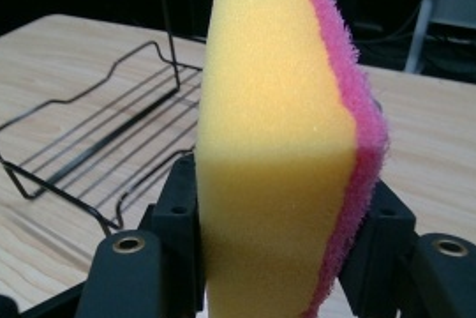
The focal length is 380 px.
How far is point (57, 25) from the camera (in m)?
0.610
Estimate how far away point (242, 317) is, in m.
0.086
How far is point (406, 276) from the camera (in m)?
0.073
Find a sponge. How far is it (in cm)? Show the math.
Position in the image: (291, 126)
Edges: (198, 176), (378, 176)
Apparent size = 378 − 198 = 180 px
Real size ≈ 2.9 cm
Distance from the camera = focal length × real size / apparent size = 380 × 2.9 / 180 = 6.1 cm
